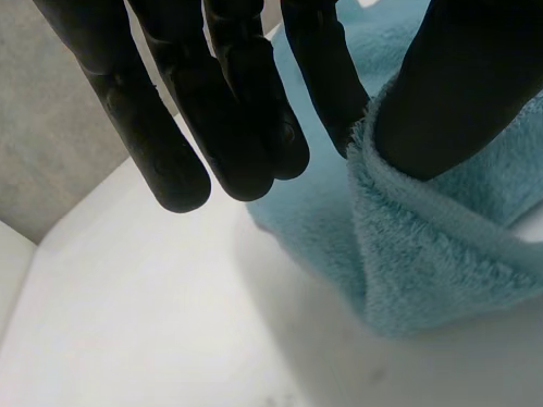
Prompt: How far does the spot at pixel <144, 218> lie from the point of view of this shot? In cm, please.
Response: ~45.6 cm

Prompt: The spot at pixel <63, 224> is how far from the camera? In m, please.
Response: ~0.658 m

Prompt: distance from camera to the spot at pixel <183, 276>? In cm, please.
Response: ~31.7 cm

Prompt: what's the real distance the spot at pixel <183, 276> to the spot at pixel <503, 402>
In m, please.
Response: ~0.231 m

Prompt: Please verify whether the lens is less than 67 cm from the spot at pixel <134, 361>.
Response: yes

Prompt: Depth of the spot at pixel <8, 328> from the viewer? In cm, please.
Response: ~49.2 cm

